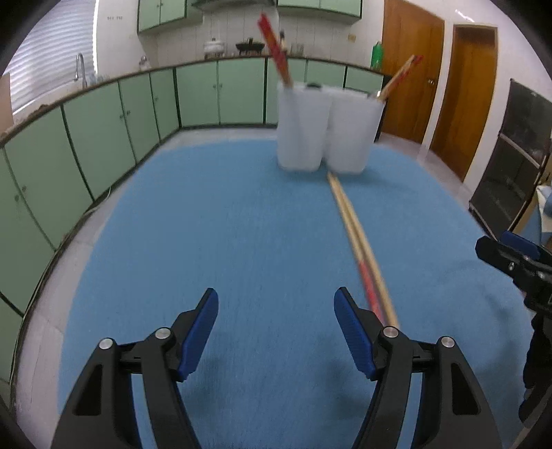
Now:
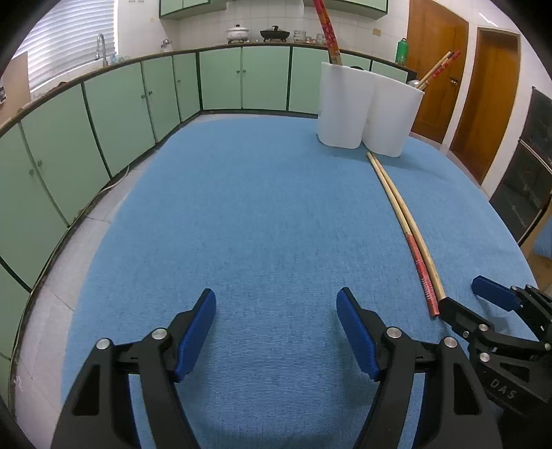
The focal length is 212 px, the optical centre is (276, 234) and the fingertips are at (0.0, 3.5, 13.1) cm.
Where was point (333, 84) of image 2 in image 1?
[288, 107]
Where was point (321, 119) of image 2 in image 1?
[279, 143]
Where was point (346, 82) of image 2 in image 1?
[300, 105]
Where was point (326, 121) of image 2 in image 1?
[283, 145]
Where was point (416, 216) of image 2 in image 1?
[374, 238]
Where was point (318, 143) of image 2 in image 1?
[278, 167]
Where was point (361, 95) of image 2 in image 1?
[317, 116]
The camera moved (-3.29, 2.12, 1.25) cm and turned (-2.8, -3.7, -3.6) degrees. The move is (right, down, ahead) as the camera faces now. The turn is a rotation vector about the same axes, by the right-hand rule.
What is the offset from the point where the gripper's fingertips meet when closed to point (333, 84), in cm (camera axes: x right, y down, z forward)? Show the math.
Same point in image 1: (288, 107)
Lens distortion: too large to triangulate
Estimated depth ≈ 21.1 cm
Right of the camera ≈ 7.2 cm
Down from the camera ≈ -19.0 cm
Offset = (right, down, depth) - fingertips = (7.2, -19.0, 21.1) - (0.0, 3.5, 13.1) = (7.2, -22.5, 8.0) cm
Between the fingers? no
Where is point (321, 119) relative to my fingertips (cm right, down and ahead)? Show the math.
Same point in image 1: (279, 143)
Lens distortion: too large to triangulate
Estimated depth ≈ 26.5 cm
Right of the camera ≈ 6.4 cm
Down from the camera ≈ -16.4 cm
Offset = (right, down, depth) - fingertips = (6.4, -16.4, 26.5) - (0.0, 3.5, 13.1) = (6.4, -19.9, 13.4) cm
Between the fingers? no
